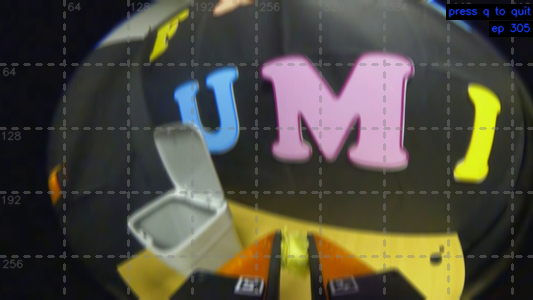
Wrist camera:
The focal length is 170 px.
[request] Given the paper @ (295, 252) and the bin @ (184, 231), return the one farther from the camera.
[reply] The bin
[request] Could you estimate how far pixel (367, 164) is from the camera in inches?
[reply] 13.4 inches
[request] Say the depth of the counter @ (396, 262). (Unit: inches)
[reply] 10.3 inches
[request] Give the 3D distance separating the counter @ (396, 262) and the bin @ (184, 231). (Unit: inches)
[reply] 25.6 inches
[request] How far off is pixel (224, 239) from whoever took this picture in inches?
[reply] 10.9 inches
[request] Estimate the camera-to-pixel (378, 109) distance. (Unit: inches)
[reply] 11.1 inches
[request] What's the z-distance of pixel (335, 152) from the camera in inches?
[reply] 14.7 inches
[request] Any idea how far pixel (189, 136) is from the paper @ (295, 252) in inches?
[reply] 11.0 inches
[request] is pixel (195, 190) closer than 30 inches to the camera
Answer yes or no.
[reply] Yes
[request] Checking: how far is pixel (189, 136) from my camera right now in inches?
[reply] 11.5 inches
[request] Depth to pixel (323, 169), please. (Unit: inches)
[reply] 16.3 inches
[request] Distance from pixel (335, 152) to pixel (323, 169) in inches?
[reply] 2.6 inches
